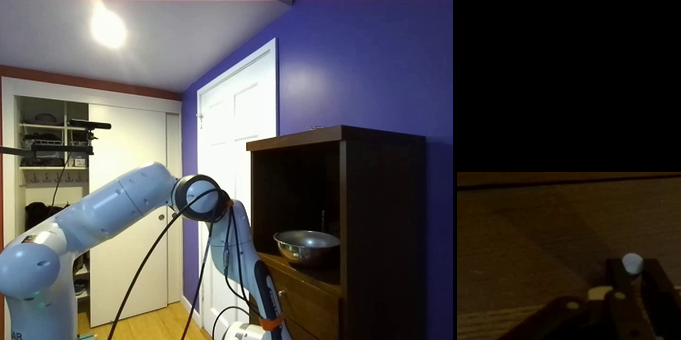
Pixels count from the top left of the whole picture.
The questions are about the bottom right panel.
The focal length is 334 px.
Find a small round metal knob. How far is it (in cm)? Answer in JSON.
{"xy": [633, 261], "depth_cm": 16.7}
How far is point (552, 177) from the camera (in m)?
0.200
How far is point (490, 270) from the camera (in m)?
0.170
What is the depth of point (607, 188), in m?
0.200
